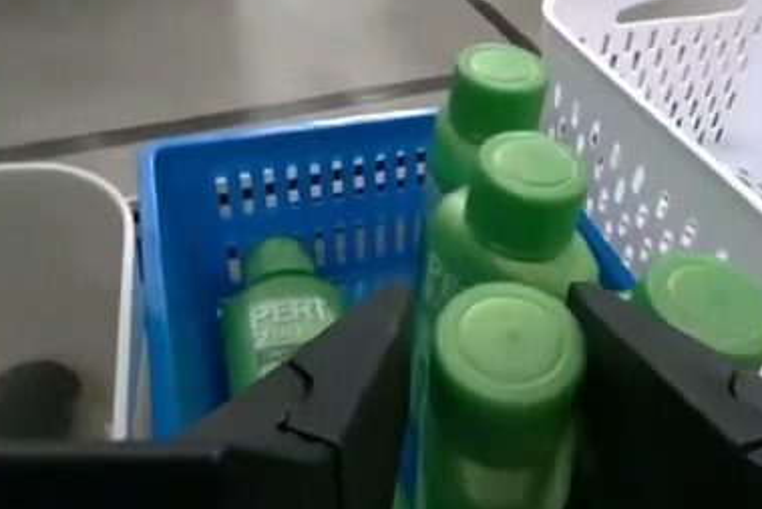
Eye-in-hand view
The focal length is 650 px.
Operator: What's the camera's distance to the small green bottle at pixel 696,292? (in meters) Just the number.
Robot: 0.100
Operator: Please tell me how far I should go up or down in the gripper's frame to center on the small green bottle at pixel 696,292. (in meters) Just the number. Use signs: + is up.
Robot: 0.009
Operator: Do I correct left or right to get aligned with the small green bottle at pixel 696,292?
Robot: right
